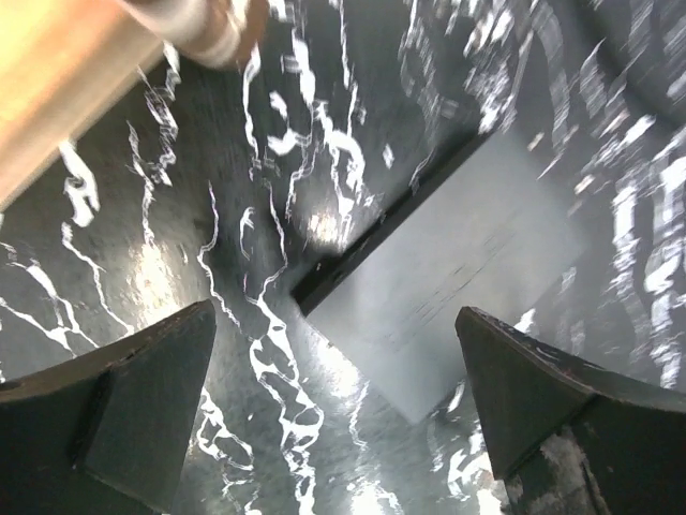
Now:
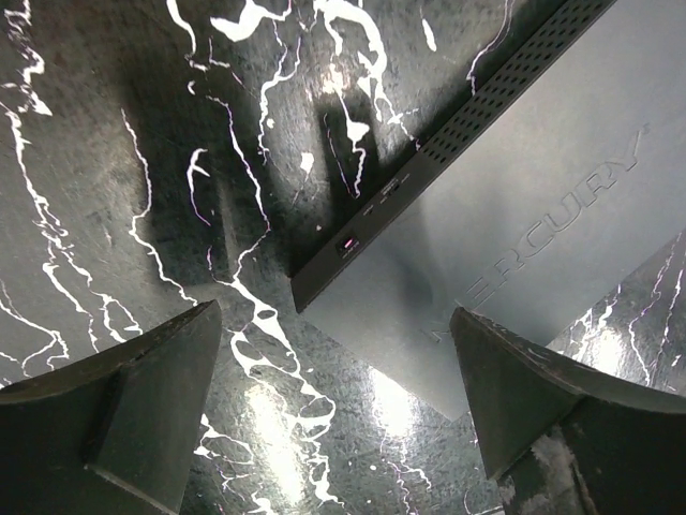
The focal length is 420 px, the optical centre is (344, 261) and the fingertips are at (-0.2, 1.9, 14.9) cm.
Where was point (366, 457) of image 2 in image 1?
[344, 476]
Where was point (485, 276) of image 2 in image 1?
[428, 302]
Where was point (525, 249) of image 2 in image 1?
[453, 285]
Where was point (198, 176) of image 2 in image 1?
[247, 228]
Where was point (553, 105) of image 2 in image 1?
[461, 195]
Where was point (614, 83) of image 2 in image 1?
[494, 184]
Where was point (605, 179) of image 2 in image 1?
[498, 241]
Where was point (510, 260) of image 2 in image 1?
[444, 292]
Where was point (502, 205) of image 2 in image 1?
[436, 254]
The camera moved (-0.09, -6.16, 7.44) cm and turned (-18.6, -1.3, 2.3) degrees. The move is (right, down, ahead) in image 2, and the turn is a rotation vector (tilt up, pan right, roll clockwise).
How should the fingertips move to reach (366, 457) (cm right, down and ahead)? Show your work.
Match in image 1: (344, 476)
Lens distortion: small
Corrected for the turn = (344, 476) rotated by (18.6, 1.3, -2.3) degrees = (358, 324)
Parallax in y = 324 - 457 = -133 px
Pixels from centre = 324 - 261 = 63 px
Depth = (focal length * move down - pixels from centre * move ahead) / parallax = (420 * (-6.16) - 63 * 7.44) / (-133) = (-2587.2 - 468.72) / (-133) = -3055.92 / (-133) = 23.0 cm
Right of the camera = (x - centre x) * depth / focal length = (366 - 344) * 23.0 / 420 = 1.2 cm
Down from the camera = (y - centre y) * depth / focal length = (457 - 261) * 23.0 / 420 = 10.7 cm
Offset = (right, down, depth) - fingertips = (1.2, 10.7, 23.0) - (-0.2, 1.9, 14.9) = (1.4, 8.8, 8.1) cm
Would closing now pinch that exact spot? no
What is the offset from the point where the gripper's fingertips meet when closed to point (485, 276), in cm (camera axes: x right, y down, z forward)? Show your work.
Match in image 1: (428, 302)
Lens distortion: small
Corrected for the turn = (428, 302) rotated by (18.6, 1.3, -2.3) degrees = (439, 160)
Parallax in y = 160 - 276 = -116 px
Pixels from centre = 160 - 261 = -101 px
Depth = (focal length * move down - pixels from centre * move ahead) / parallax = (420 * (-6.16) - (-101) * 7.44) / (-116) = (-2587.2 - (-751.44)) / (-116) = -1835.76 / (-116) = 15.8 cm
Right of the camera = (x - centre x) * depth / focal length = (485 - 344) * 15.8 / 420 = 5.3 cm
Down from the camera = (y - centre y) * depth / focal length = (276 - 261) * 15.8 / 420 = 0.6 cm
Offset = (right, down, depth) - fingertips = (5.3, 0.6, 15.8) - (-0.2, 1.9, 14.9) = (5.5, -1.3, 0.9) cm
Would closing now pinch that exact spot? no
